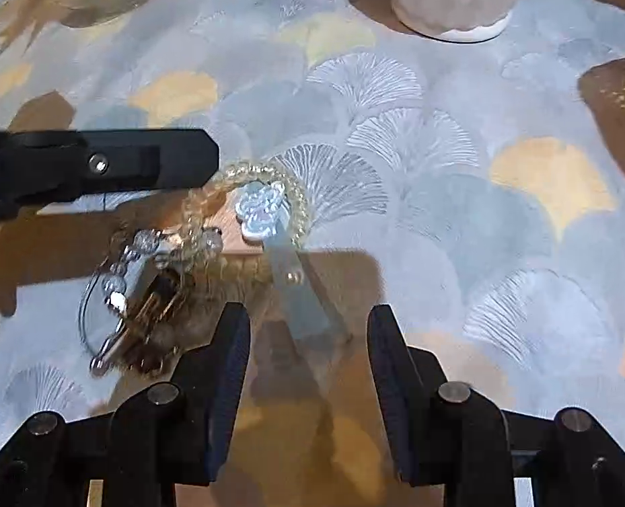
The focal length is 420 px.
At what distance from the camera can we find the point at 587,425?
0.217ft

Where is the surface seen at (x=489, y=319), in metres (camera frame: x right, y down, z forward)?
(0.061, 0.024, 0.133)

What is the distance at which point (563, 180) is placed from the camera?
152mm

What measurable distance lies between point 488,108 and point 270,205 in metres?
0.112

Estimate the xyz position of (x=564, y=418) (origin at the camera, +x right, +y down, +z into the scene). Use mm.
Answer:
(52, 36, 69)

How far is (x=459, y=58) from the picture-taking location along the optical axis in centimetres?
19.2

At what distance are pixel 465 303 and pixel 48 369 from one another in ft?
0.547

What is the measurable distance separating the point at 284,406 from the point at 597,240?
5.29 inches

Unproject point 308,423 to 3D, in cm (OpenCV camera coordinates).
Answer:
(-0.1, 5.6, 12.7)

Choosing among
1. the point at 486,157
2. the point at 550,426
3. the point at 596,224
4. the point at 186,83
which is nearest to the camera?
the point at 550,426

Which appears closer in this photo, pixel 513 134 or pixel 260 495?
pixel 260 495

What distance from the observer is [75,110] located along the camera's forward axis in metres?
0.218

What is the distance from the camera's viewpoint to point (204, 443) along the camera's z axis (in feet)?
0.221

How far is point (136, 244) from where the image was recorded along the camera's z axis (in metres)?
0.166

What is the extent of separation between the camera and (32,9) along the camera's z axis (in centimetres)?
32.1

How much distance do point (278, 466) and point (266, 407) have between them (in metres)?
0.021

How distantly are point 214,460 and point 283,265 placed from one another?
3.59 inches

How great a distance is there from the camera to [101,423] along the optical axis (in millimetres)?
71

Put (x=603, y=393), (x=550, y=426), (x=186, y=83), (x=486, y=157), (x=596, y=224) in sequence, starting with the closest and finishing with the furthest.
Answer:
(x=550, y=426) → (x=603, y=393) → (x=596, y=224) → (x=486, y=157) → (x=186, y=83)

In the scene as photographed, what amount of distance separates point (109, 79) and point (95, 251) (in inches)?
5.14

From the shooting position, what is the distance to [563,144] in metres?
0.160

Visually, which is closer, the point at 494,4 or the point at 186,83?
the point at 494,4

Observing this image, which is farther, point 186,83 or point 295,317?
point 186,83
